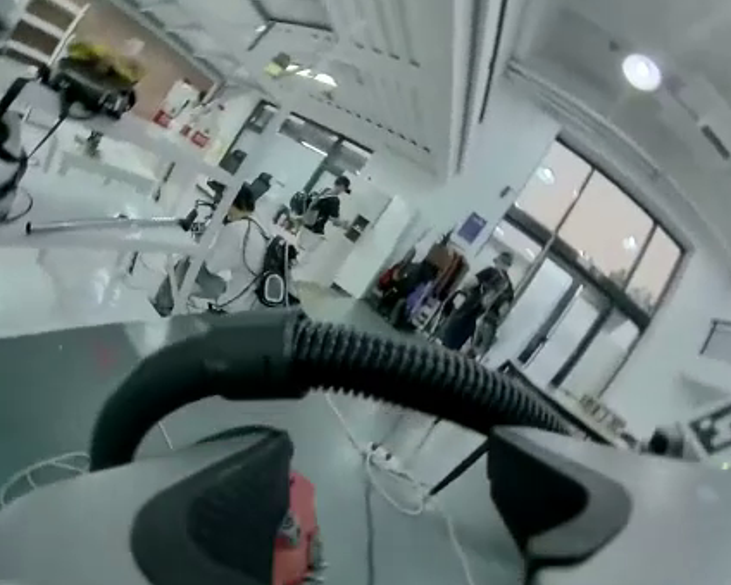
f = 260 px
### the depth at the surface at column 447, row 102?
2.217 m

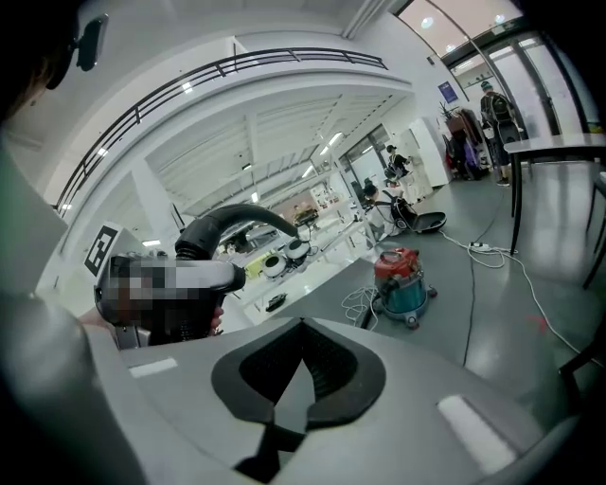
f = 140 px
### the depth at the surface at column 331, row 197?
1.832 m

